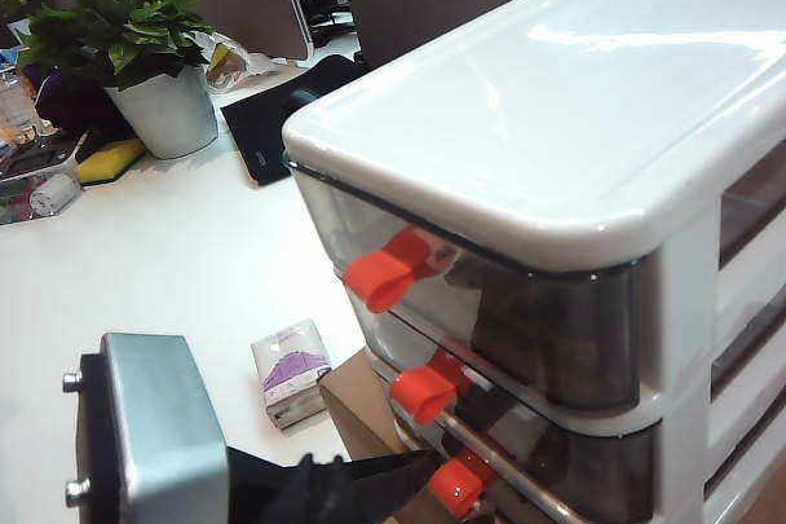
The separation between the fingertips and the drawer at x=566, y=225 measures 6.3cm.
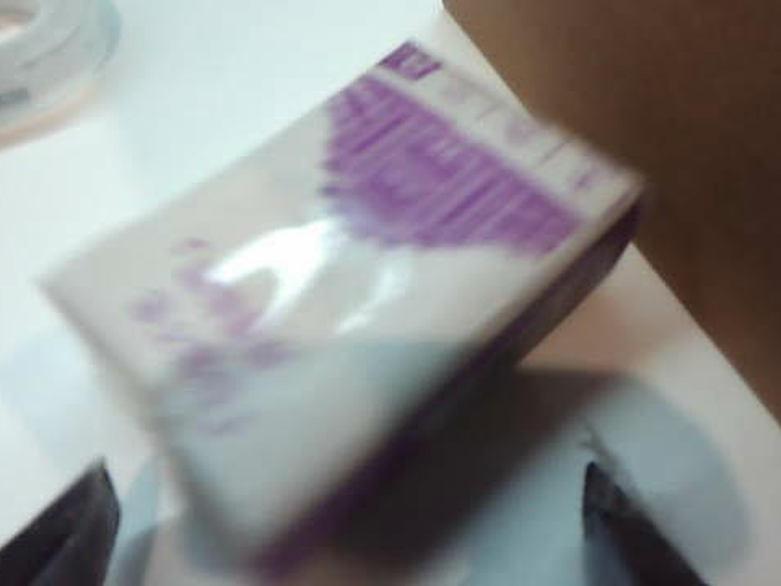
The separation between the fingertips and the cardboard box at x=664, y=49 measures 8.0cm.
